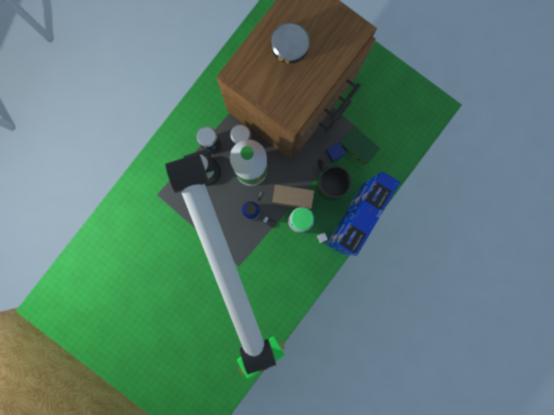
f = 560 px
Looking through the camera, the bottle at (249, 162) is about 1.31m away.
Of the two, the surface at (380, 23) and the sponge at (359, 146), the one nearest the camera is the sponge at (359, 146).
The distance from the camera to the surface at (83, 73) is 2.22m.
